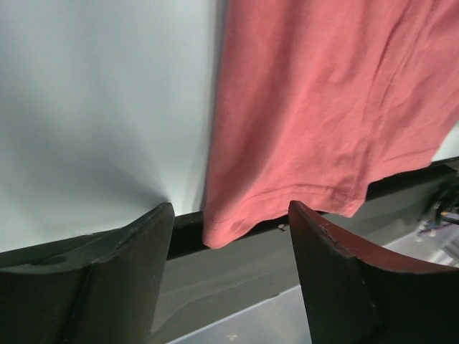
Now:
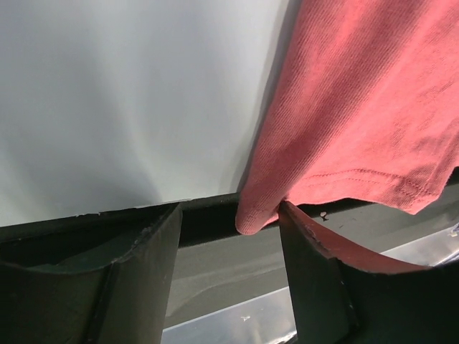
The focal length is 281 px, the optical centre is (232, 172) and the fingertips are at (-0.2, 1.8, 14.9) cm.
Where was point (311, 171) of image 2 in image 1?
[257, 189]
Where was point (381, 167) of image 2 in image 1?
[314, 181]
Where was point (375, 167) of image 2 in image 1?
[310, 181]
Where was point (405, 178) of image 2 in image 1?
[336, 188]
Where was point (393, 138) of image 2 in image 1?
[316, 158]
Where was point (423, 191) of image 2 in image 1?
[351, 197]
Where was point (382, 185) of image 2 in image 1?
[319, 195]
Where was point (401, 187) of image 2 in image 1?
[334, 195]
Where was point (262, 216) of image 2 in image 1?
[224, 229]
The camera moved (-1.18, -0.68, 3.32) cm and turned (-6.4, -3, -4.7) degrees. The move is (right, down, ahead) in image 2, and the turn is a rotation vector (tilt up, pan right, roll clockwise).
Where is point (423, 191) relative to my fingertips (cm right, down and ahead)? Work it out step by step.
Match in image 1: (351, 197)
Lens distortion: small
Corrected for the turn = (351, 197) rotated by (6.4, 3, 4.7) degrees = (367, 176)
Parallax in x = 367 − 423 = -56 px
Pixels from centre = 367 − 232 = 135 px
Depth = (focal length × move right − pixels from centre × move ahead) ÷ parallax = (281 × (-1.18) − 135 × 3.32) ÷ (-56) = (-331.58 − 448.2) ÷ (-56) = -779.78 ÷ (-56) = 13.9 cm
Right of the camera ≈ 9.6 cm
Down from the camera ≈ 1.0 cm
From the fingertips = (right, down, depth) − fingertips = (9.6, 1.0, 13.9) − (-0.2, 1.8, 14.9) = (9.8, -0.8, -1.0) cm
Would closing now pinch that exact spot? no
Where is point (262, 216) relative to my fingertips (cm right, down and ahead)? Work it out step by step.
Match in image 1: (224, 229)
Lens distortion: small
Corrected for the turn = (224, 229) rotated by (6.4, 3, 4.7) degrees = (235, 197)
Parallax in x = 235 − 262 = -27 px
Pixels from centre = 235 − 232 = 3 px
Depth = (focal length × move right − pixels from centre × move ahead) ÷ parallax = (281 × (-1.18) − 3 × 3.32) ÷ (-27) = (-331.58 − 9.96) ÷ (-27) = -341.54 ÷ (-27) = 12.6 cm
Right of the camera = (x − centre x) × depth ÷ focal length = (262 − 232) × 12.6 ÷ 281 = 1.3 cm
Down from the camera = (y − centre y) × depth ÷ focal length = (216 − 172) × 12.6 ÷ 281 = 2.0 cm
From the fingertips = (right, down, depth) − fingertips = (1.3, 2.0, 12.6) − (-0.2, 1.8, 14.9) = (1.5, 0.2, -2.3) cm
Would closing now pinch that exact spot? maybe
